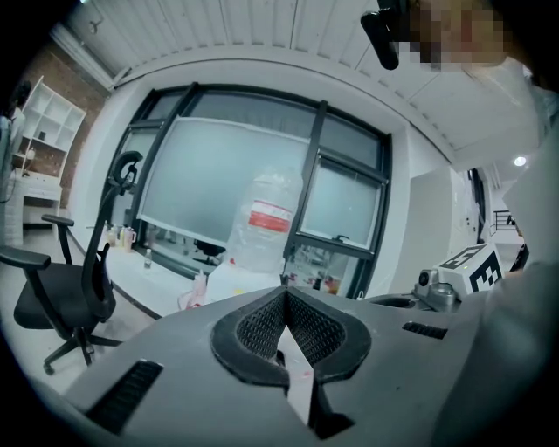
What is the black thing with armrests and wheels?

An office chair

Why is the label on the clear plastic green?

The label on the clear plastic is actually red and white, not green.

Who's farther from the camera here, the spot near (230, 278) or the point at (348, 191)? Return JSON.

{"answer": "point at (348, 191)"}

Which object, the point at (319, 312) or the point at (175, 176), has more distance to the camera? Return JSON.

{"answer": "point at (175, 176)"}

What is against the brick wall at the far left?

A white shelving unit

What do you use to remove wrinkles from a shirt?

A clothes iron

